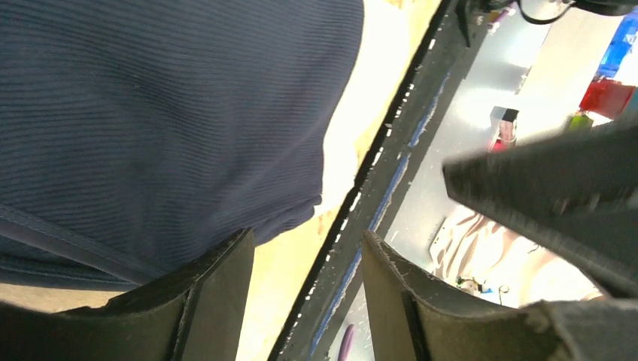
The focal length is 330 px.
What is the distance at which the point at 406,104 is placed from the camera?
30.0 centimetres

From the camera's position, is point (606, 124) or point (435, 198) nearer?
point (606, 124)

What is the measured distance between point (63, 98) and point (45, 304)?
0.079 m

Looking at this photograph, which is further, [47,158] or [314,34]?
[314,34]

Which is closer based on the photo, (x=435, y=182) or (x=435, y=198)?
(x=435, y=182)

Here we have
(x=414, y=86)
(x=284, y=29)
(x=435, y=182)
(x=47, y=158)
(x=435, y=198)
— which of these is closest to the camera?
(x=47, y=158)

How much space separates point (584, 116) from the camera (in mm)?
2111

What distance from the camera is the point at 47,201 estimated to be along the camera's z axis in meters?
0.099

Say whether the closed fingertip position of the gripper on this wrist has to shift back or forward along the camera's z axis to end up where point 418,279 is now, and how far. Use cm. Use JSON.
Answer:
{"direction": "back", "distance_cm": 6.0}

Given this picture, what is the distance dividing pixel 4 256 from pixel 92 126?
49 millimetres

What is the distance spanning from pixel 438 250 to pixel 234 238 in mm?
631

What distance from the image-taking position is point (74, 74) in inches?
3.61

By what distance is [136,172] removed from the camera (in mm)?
115

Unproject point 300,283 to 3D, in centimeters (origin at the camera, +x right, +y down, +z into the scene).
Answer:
(-1.9, 8.7, 27.9)

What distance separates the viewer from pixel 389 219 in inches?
14.65

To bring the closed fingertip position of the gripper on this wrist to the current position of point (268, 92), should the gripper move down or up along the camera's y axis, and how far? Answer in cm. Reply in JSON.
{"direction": "up", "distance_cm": 6.6}

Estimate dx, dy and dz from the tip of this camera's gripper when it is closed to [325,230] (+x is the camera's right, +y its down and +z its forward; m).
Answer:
(0.009, 0.017, 0.128)

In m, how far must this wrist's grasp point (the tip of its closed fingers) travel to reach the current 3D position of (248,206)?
0.041

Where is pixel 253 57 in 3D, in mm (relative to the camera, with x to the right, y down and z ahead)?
(-29, -52, 135)

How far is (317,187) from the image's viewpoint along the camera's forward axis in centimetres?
21.2

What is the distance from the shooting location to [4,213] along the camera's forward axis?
93mm

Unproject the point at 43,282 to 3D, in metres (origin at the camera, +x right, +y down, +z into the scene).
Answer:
(-0.096, 0.034, 0.110)

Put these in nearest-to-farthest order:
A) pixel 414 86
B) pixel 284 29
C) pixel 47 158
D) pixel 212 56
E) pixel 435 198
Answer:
pixel 47 158, pixel 212 56, pixel 284 29, pixel 414 86, pixel 435 198

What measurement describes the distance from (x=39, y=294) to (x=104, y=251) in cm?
3.0

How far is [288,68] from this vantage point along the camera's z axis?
0.152m

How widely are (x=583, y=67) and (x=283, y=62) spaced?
262.8 cm

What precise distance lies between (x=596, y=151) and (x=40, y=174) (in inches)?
6.56
